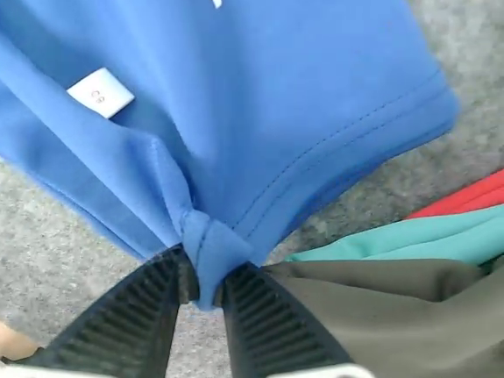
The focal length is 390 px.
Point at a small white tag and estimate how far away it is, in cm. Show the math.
Pixel: (101, 91)
Edge pixels: (84, 78), (118, 112)
Size in pixels = sqrt((118 - 84)^2 + (112 - 78)^2) = 48 px
Physical size: about 1.6 cm
Depth = focal length * physical size / size in pixels = 390 * 1.6 / 48 = 13.0 cm
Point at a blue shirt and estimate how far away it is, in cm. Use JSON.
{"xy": [233, 110], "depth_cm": 14.3}
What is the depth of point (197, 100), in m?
0.137
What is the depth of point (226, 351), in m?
0.209
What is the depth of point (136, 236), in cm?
16.0
